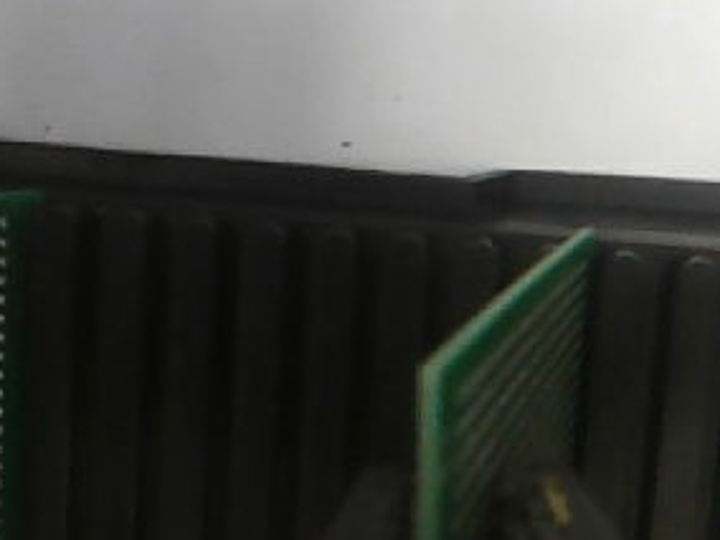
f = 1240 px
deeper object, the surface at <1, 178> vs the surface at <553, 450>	the surface at <1, 178>
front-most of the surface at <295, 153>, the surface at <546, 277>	the surface at <546, 277>
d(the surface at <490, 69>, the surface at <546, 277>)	78 millimetres
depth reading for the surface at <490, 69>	191 millimetres
